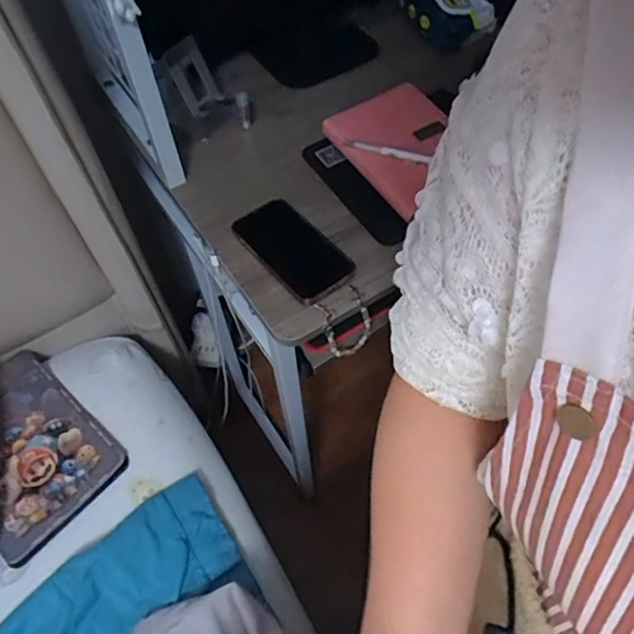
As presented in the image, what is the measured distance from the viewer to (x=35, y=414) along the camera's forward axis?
828 mm

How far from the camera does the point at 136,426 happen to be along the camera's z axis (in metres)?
0.813

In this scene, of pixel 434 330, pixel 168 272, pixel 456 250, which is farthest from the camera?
pixel 168 272

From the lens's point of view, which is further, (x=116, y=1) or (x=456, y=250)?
(x=116, y=1)

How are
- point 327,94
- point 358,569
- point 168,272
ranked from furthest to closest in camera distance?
point 168,272
point 358,569
point 327,94

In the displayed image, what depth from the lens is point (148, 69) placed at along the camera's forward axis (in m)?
0.621

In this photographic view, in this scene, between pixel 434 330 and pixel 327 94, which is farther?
pixel 327 94

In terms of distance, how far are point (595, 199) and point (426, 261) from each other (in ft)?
0.387

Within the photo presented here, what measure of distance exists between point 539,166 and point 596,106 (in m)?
0.027

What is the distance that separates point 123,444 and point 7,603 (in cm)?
22.9

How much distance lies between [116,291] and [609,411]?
2.654 feet

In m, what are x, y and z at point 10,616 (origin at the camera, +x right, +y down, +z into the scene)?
(-0.363, 0.355, 0.671)

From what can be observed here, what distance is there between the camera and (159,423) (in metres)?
0.820

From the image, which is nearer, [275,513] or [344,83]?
[344,83]

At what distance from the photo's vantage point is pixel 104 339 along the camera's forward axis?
37.23 inches

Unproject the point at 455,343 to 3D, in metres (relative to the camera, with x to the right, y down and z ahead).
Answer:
(0.077, 0.015, 0.315)

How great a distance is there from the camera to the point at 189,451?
2.674 feet

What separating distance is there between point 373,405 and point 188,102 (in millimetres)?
832

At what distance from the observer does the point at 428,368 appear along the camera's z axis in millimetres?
336

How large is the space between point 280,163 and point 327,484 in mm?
779

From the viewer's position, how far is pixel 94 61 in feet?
2.843

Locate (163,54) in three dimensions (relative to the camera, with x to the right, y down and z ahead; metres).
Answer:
(-0.194, -0.332, 0.716)

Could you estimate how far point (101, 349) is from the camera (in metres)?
0.910
